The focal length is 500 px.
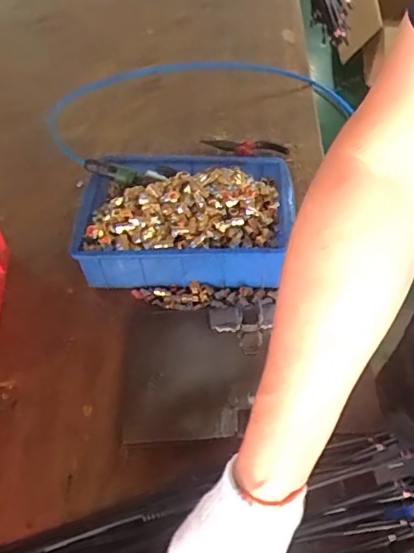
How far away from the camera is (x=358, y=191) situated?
336 millimetres

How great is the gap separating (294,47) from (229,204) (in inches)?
27.59

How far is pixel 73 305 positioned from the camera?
721mm

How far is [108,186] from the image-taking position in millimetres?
761

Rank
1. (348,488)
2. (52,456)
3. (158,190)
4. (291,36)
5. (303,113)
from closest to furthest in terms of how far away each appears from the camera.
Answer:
(348,488)
(52,456)
(158,190)
(303,113)
(291,36)

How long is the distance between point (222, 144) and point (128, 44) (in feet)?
1.69

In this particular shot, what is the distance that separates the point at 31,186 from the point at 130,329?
35.8 cm

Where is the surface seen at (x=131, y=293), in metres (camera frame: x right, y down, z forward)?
(-0.106, 0.024, 0.716)

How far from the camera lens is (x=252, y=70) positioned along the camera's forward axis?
40.98 inches

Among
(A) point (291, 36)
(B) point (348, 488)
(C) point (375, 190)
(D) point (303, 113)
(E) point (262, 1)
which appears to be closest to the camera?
(C) point (375, 190)

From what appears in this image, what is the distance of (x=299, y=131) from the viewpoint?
937 mm

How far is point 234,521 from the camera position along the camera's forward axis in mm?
363

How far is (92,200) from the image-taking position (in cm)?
73.0

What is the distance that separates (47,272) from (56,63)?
0.65 m

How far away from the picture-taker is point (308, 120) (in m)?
0.95

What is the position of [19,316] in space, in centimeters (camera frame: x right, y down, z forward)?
(-25.9, 5.4, 70.6)

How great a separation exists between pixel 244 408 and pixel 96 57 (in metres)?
0.96

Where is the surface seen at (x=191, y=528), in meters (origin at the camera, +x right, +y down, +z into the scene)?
(-0.011, 0.187, 0.382)

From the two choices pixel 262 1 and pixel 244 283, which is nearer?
pixel 244 283

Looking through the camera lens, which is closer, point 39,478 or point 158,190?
point 39,478

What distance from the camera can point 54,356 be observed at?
671 mm

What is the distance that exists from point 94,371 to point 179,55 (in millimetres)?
912

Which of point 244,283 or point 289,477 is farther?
point 244,283
